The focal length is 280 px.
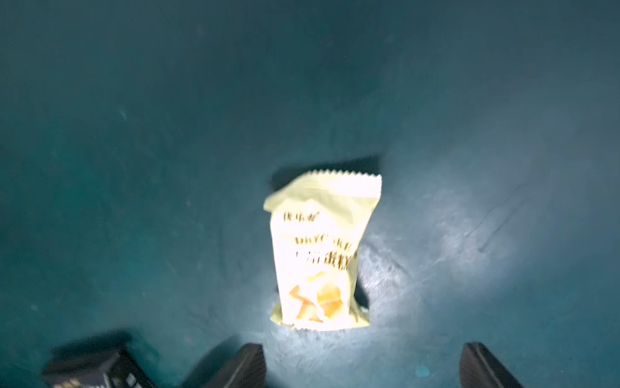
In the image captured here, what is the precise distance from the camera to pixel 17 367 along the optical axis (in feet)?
0.70

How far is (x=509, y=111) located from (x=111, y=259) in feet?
0.72

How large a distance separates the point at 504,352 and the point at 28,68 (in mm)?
288

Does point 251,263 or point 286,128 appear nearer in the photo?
point 286,128

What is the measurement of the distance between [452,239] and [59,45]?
19.9cm

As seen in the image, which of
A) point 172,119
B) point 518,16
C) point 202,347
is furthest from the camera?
point 202,347

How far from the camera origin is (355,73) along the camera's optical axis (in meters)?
0.12

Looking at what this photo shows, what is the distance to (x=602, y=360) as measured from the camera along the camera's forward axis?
16.0 centimetres

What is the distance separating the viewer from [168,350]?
0.634 feet

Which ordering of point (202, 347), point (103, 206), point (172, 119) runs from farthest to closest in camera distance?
point (202, 347)
point (103, 206)
point (172, 119)

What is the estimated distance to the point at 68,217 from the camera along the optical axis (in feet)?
0.55

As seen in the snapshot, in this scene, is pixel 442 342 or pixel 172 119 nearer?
pixel 172 119

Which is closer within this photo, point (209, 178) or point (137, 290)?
point (209, 178)

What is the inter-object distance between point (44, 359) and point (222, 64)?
21.5cm

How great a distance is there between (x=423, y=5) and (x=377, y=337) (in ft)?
0.55

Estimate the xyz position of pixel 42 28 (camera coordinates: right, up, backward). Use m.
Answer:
(-0.109, 0.064, -0.138)

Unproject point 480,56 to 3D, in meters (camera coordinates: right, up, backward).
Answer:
(0.075, 0.056, -0.117)

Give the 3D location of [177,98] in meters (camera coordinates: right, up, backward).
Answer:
(-0.058, 0.040, -0.140)

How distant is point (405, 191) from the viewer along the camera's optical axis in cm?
14.1

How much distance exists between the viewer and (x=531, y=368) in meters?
0.17

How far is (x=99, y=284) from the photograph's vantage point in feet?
0.60

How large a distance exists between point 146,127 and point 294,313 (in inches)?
4.33

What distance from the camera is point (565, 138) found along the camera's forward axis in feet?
0.40
